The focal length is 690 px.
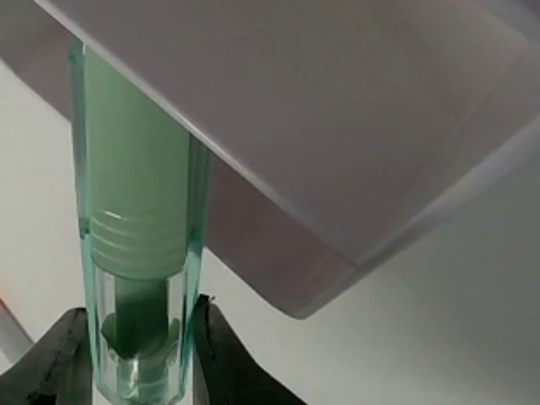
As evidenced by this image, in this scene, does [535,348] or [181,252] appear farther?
[535,348]

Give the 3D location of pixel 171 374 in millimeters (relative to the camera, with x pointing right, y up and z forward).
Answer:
(-21, -36, 140)

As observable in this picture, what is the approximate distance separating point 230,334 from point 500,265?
10.5cm

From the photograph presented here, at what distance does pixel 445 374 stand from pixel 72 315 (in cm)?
14.5

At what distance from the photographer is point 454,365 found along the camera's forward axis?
229 millimetres

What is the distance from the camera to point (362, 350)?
0.25 m

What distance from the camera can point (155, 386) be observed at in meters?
0.14

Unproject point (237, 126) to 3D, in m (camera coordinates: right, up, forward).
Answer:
(-0.005, 0.012, 0.105)

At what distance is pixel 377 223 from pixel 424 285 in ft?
0.40

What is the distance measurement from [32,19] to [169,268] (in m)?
0.07

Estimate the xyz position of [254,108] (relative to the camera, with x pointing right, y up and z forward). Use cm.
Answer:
(-0.3, 1.5, 10.9)

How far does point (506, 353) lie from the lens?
0.705 ft

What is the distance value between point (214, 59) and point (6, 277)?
31.6 cm

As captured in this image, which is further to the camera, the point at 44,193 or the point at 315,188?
the point at 44,193

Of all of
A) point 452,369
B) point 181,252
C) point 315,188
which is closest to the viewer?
point 315,188

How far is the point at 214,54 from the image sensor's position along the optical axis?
11.3cm

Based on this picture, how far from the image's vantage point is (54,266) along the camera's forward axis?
0.34m

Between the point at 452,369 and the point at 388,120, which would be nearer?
the point at 388,120

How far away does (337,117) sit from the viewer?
11.7cm

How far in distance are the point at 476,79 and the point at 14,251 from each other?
0.28 m

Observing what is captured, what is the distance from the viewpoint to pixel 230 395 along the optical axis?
0.09 meters

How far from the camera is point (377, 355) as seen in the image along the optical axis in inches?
9.70

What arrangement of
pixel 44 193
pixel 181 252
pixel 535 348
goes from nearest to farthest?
pixel 181 252 < pixel 535 348 < pixel 44 193
